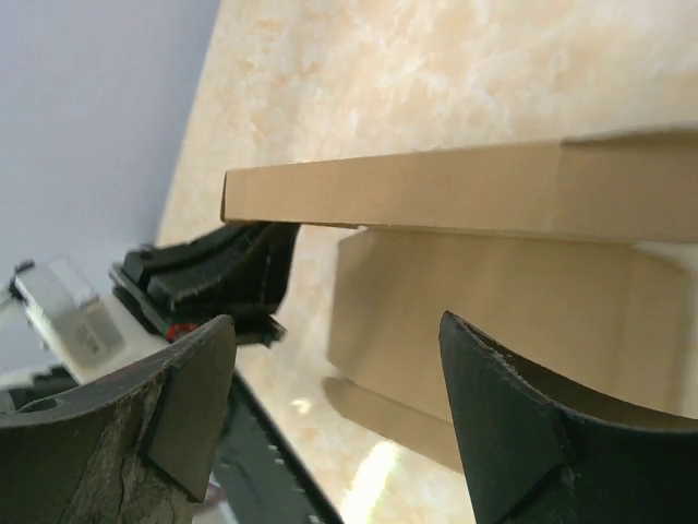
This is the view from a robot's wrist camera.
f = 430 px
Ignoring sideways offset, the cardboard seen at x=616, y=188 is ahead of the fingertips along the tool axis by 1.8 centimeters.
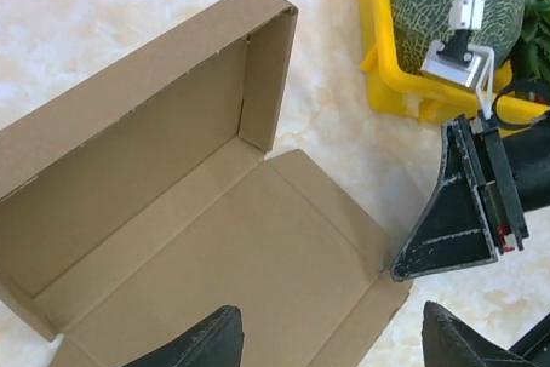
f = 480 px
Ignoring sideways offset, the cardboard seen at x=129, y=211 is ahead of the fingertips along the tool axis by 14.5 centimeters.
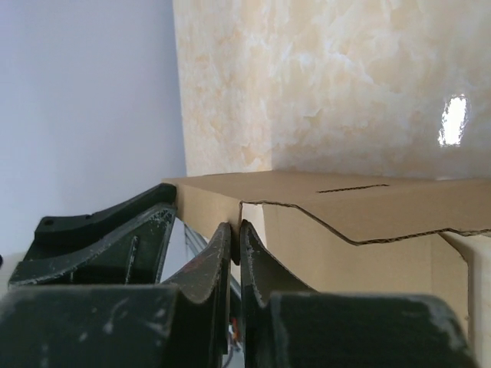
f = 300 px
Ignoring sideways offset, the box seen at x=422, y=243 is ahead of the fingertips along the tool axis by 1.7 centimeters.
